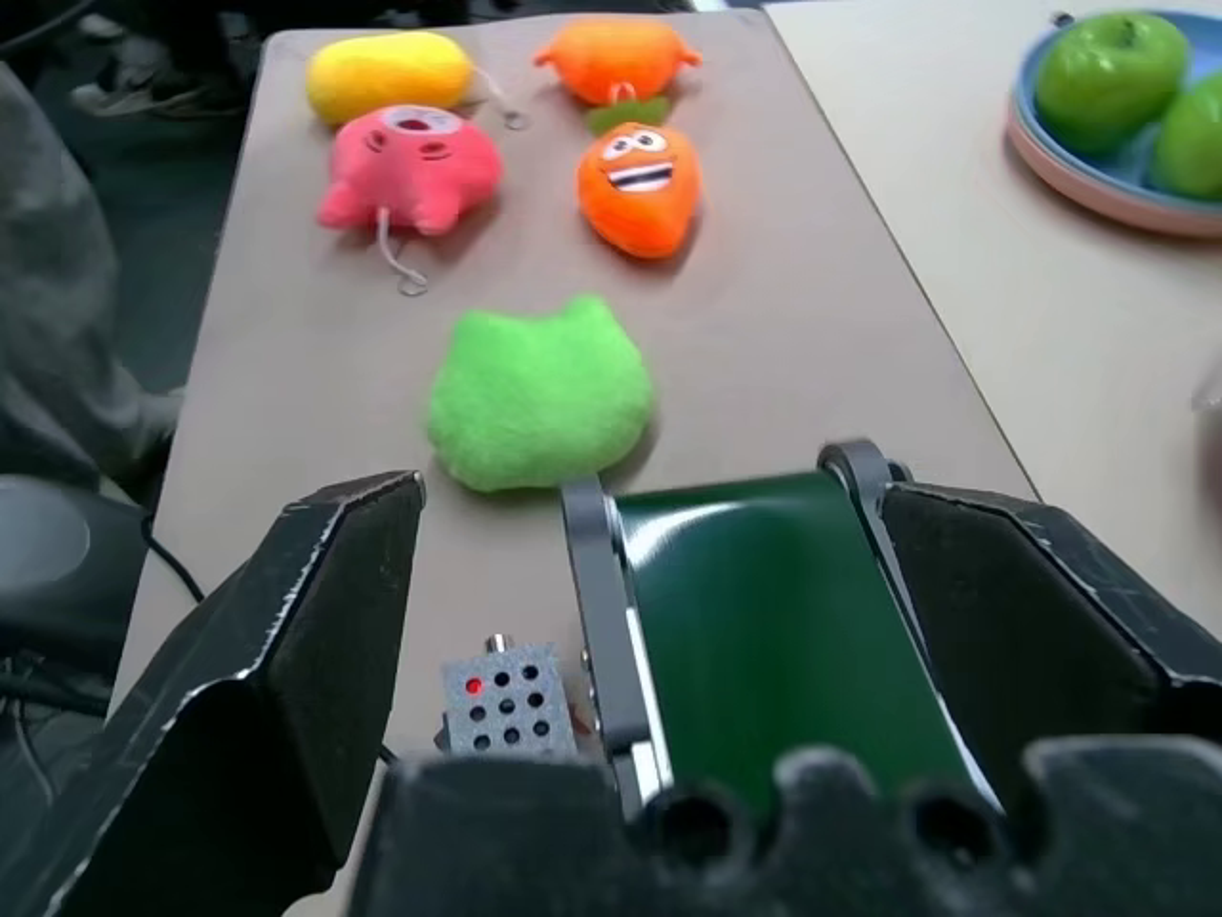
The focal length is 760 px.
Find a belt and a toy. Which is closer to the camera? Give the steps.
Belt: at (764, 631), depth ≈ 22.6 cm
Toy: at (388, 79), depth ≈ 46.9 cm
Compare the depths: 22.6 < 46.9
Answer: belt
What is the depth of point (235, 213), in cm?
44.1
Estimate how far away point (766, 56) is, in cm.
55.6
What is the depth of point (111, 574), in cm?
40.0
